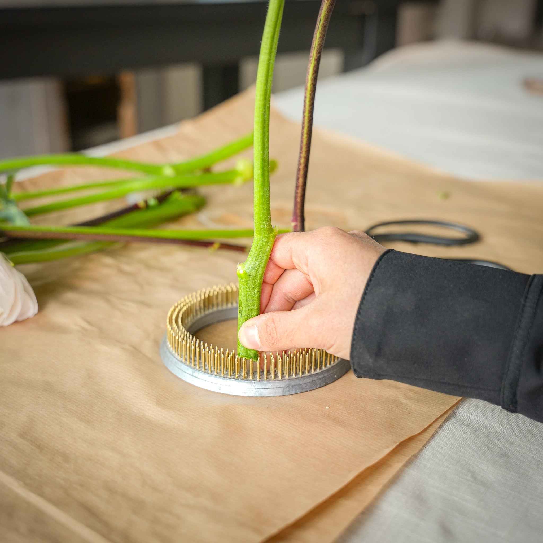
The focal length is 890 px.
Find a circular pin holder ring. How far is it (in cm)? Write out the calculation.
Position in the image: (233, 365)
Opposite edges: (166, 328), (328, 383)
Span in pixels = √((328 - 166)² + (383 - 328)²) = 171 px
Real span ≈ 10.4 cm
Distance from the camera = focal length × real span / span in pixels = 890 × 10.4 / 171 = 54.1 cm
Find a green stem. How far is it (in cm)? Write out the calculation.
Position in the image: (145, 187)
Opposite edges: (23, 209), (251, 170)
Span in pixels = √((251 - 23)² + (209 - 170)²) = 231 px
Real span ≈ 19.9 cm
Distance from the camera = focal length × real span / span in pixels = 890 × 19.9 / 231 = 76.7 cm
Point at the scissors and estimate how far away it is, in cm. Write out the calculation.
Position in the image: (434, 239)
Opposite edges: (369, 226), (510, 267)
Span in pixels = √((510 - 369)² + (267 - 226)²) = 147 px
Real span ≈ 12.6 cm
Distance from the camera = focal length × real span / span in pixels = 890 × 12.6 / 147 = 76.3 cm
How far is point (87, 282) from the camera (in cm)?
68.6
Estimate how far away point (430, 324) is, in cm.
46.6
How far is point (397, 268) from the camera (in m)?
0.47
